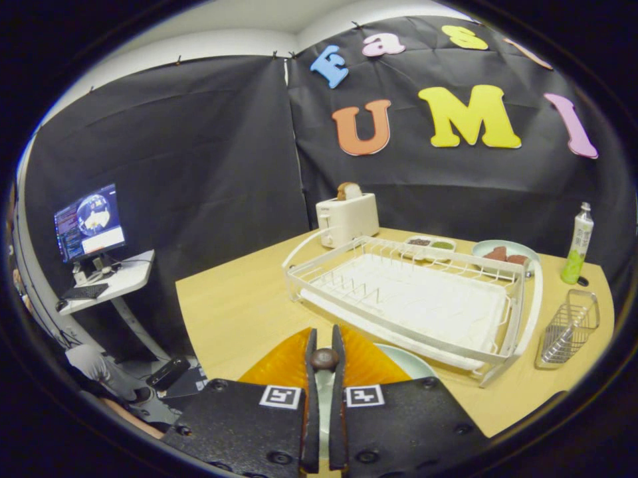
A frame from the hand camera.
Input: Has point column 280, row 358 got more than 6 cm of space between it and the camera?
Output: Yes
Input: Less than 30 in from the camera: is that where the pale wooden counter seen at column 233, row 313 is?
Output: Yes
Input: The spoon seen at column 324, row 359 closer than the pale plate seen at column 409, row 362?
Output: Yes
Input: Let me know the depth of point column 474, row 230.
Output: Roughly 64.6 cm from the viewpoint.
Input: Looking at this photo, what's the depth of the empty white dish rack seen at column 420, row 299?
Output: I'd say 34.7 cm.
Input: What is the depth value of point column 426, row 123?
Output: I'd say 63.0 cm.
